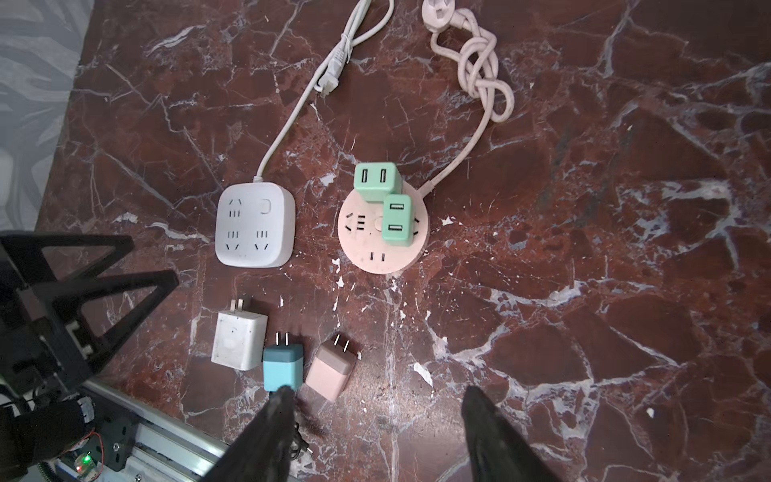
Operator: From the camera's view, the green plug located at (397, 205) is on which side of the white square power strip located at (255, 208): left or right?
1: left 2: right
Robot: 2: right
Operator: If you traced a finger across the picture starting from its left side, would it hit the white square power strip after the green plug?
1: no 2: yes
Robot: 1: no
